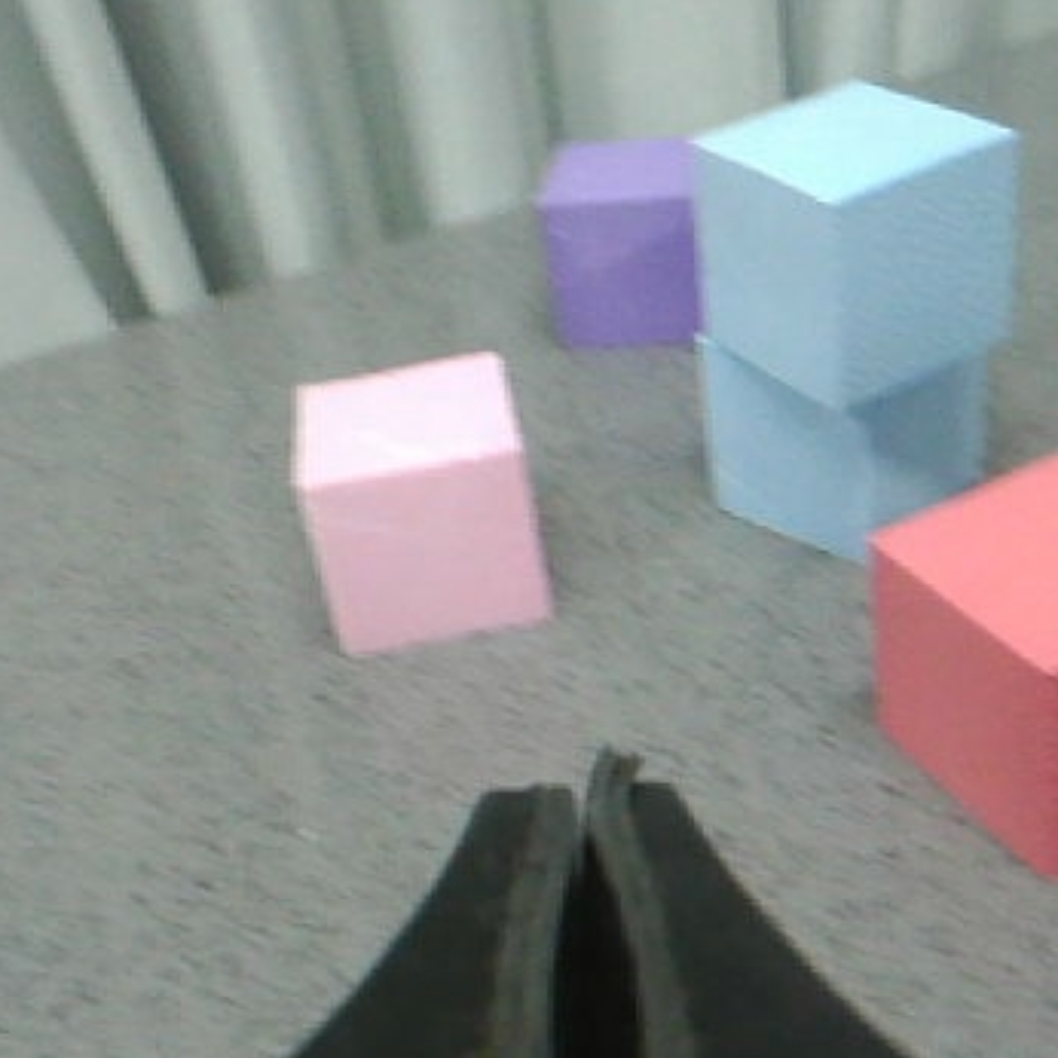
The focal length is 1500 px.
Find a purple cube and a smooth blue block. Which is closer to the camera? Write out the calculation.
Purple cube: at (616, 200), depth ≈ 54.2 cm
Smooth blue block: at (854, 209), depth ≈ 36.3 cm
Depths: 36.3 < 54.2
Answer: smooth blue block
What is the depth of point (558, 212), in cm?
54.9
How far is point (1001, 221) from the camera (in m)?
0.391
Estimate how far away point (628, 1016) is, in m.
0.085
